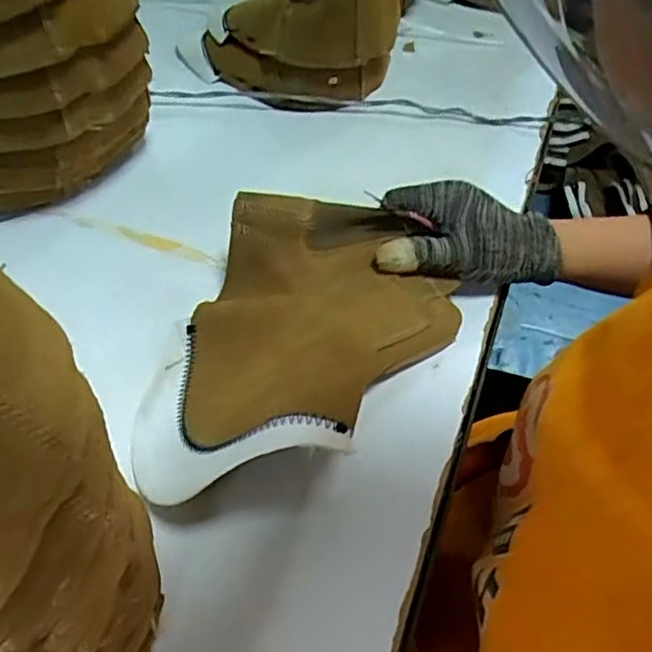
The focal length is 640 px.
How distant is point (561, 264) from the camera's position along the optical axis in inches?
18.75

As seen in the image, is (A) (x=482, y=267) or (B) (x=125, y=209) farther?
(B) (x=125, y=209)

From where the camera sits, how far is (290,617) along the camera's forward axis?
0.339m

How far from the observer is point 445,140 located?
664 mm

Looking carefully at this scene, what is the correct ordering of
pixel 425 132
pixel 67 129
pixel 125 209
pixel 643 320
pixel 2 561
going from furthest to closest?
pixel 425 132 > pixel 125 209 > pixel 67 129 > pixel 643 320 > pixel 2 561

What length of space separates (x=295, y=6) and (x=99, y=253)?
1.038 feet

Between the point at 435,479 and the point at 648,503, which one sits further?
the point at 435,479

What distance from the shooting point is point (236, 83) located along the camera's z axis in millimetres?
700

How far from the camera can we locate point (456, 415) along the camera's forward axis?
1.398 ft

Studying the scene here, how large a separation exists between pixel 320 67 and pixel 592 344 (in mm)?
422

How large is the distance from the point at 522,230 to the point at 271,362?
21.8cm

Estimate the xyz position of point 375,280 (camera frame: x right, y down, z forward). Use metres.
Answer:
(0.036, -0.033, 0.464)

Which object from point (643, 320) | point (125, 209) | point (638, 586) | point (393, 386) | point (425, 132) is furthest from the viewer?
point (425, 132)

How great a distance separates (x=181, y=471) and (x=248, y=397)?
0.188 ft

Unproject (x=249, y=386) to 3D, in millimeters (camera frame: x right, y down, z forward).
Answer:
(-47, 36, 389)

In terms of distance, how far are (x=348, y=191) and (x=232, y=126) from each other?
0.143 metres

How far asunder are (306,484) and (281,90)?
1.457ft

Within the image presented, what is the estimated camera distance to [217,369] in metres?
0.412

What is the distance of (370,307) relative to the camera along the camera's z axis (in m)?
0.440

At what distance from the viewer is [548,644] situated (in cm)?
27.3

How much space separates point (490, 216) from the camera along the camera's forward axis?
46.9cm

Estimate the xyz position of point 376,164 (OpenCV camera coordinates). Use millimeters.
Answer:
(52, -164, 655)
